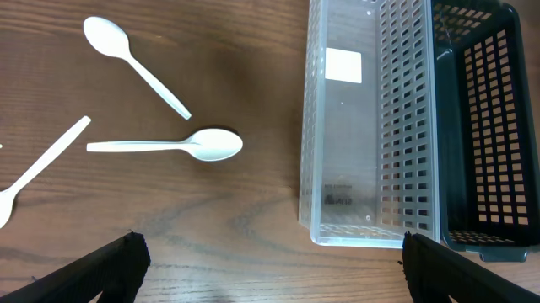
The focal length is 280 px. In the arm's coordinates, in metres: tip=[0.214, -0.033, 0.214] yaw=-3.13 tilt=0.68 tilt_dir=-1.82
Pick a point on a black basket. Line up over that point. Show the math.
Black basket: pixel (481, 126)
Where the gripper would land: (231, 218)
Error right in the picture ≈ 0.320 m
Error up in the picture ≈ 0.118 m
Picture right, in the arm's axes = (cos(yaw), sin(yaw)) = (cos(-3.13), sin(-3.13)) = (-1.000, -0.012)
Picture up, in the arm's axes = (-sin(yaw), cos(yaw)) = (0.012, -1.000)
Move = error right · picture right + error up · picture up = 0.320 · (-1.000, -0.012) + 0.118 · (0.012, -1.000) = (-0.319, -0.122) m
Target = tip + move = (0.214, -0.033) + (-0.319, -0.122) = (-0.105, -0.155) m
Distance to move = √((-0.319)² + (-0.122)²) = 0.342 m
Lined up before moving (within 0.02 m)? 0.342 ≥ 0.02, so no
